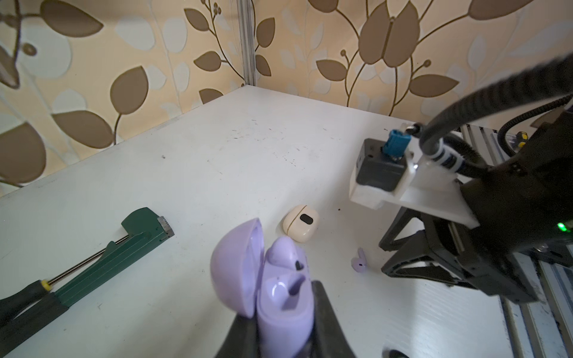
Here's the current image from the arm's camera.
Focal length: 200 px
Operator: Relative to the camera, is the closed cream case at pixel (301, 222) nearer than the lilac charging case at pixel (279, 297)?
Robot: Nope
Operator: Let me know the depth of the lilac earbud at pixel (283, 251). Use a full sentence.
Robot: The photo places the lilac earbud at pixel (283, 251) at a depth of 8.6cm.
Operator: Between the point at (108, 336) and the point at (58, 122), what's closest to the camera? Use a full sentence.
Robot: For the point at (108, 336) versus the point at (58, 122), closer to the camera is the point at (108, 336).
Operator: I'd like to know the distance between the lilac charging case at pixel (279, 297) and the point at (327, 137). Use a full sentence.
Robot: The real-world distance between the lilac charging case at pixel (279, 297) and the point at (327, 137) is approximately 43.9cm.
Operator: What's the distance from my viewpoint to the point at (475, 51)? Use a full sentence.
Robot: The point at (475, 51) is at a depth of 47.0cm.
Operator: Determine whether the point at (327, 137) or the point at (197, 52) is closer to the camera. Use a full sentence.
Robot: Between the point at (197, 52) and the point at (327, 137), the nearer to the camera turns out to be the point at (327, 137).
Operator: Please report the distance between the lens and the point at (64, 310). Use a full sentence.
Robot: The depth of the point at (64, 310) is 20.8cm.
